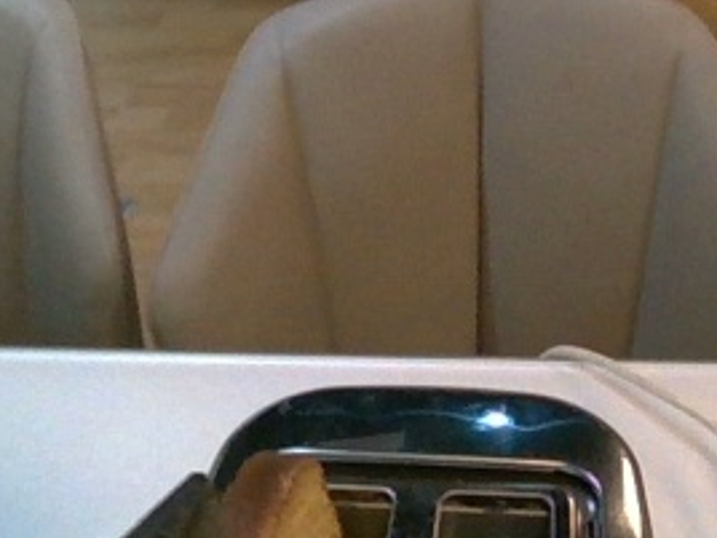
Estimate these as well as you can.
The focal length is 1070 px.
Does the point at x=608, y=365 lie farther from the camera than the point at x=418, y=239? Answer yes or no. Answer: no
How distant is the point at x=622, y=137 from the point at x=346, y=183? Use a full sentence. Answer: The direct distance between the point at x=346, y=183 and the point at x=622, y=137 works out to 21.7cm.
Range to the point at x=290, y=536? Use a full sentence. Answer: Seen from the camera, the point at x=290, y=536 lies at a depth of 29.9cm.
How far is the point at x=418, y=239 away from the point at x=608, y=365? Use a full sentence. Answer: The point at x=418, y=239 and the point at x=608, y=365 are 23.4cm apart.
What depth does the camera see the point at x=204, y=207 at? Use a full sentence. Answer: The point at x=204, y=207 sits 78.4cm from the camera.
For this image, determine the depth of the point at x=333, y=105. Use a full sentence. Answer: Seen from the camera, the point at x=333, y=105 lies at a depth of 82.8cm.
